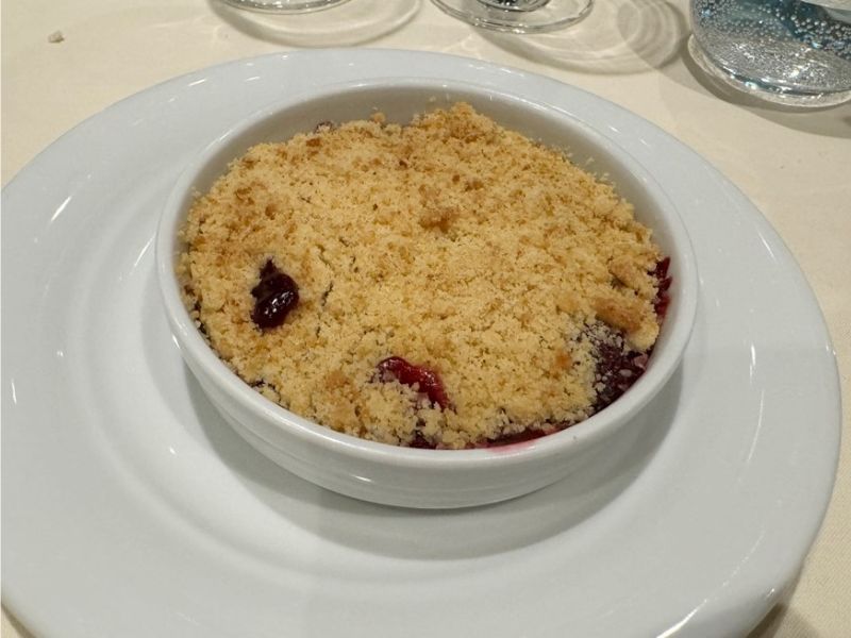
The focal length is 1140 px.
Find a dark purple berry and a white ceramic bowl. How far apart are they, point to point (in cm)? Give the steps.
Dark purple berry: at (273, 297), depth ~ 29.1 cm
White ceramic bowl: at (407, 463), depth ~ 25.4 cm
Gap in the image plane ~ 5.1 cm
Depth gap = 29.1 - 25.4 = 3.7 cm
Distance = sqrt(gap in the image plane**2 + depth gap**2) = sqrt(5.1**2 + 3.7**2) = 6.3 cm
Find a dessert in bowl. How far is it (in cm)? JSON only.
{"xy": [426, 288], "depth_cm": 29.4}
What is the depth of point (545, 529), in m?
0.276
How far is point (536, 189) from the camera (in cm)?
32.6
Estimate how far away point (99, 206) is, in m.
0.325
